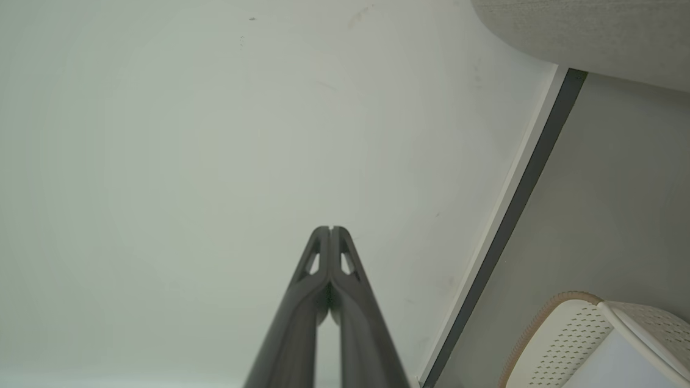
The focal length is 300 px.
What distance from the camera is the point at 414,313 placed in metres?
0.820

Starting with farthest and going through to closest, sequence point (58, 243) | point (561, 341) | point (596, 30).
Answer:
point (58, 243)
point (561, 341)
point (596, 30)

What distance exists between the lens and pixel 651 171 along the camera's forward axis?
0.432m

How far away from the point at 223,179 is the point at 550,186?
0.661m

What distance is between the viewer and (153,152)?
1.785 feet

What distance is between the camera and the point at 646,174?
1.434 feet

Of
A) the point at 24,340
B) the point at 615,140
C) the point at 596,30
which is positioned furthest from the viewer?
the point at 24,340

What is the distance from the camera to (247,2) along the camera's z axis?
0.455 metres

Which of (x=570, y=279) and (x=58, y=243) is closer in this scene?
(x=570, y=279)

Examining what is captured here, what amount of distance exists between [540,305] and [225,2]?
0.795 meters

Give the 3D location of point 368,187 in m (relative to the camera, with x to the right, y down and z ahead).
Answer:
(0.048, -0.013, 0.622)

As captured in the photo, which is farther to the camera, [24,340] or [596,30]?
[24,340]

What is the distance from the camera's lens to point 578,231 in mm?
540

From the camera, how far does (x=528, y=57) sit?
53.3cm

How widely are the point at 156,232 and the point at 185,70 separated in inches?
13.75

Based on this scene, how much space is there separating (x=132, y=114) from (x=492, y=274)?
86.6cm

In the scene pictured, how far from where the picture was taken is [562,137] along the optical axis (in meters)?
0.595

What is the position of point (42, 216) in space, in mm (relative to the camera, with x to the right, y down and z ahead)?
(-633, 46, 574)

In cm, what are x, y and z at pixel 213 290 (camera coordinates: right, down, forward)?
(-33.0, 23.9, 71.4)

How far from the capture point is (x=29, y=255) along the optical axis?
24.13 inches

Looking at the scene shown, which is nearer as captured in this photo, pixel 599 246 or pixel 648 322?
pixel 648 322

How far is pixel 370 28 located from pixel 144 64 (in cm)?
36.8

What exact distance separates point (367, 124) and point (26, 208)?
714 mm
